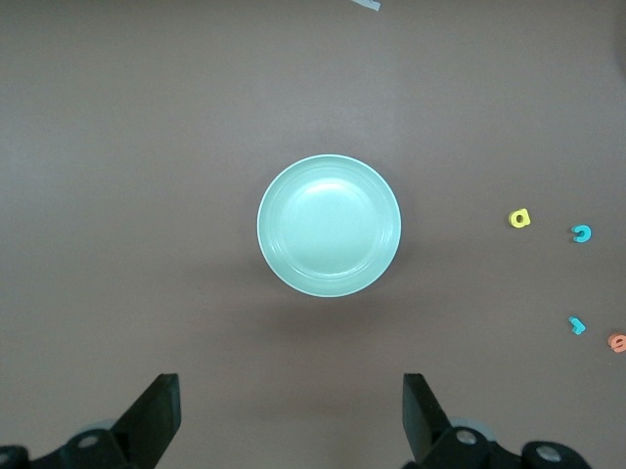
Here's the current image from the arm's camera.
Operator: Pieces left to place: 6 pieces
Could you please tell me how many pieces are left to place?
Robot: 6 pieces
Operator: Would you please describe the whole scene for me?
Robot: A round, pale turquoise plate sits empty on a plain grey-brown surface. Four small, colourful pieces shaped like letters or numbers lie to the right, in yellow, blue and orange. Two dark gripper fingers reach in from the bottom corners.
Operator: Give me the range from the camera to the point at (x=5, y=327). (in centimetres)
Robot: 57.8
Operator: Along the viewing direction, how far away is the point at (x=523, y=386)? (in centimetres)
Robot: 57.0
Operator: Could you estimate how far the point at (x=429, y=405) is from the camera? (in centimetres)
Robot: 12.2
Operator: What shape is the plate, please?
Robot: Round
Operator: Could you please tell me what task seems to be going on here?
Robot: Possibly picking up small items
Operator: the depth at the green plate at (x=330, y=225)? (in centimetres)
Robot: 53.6
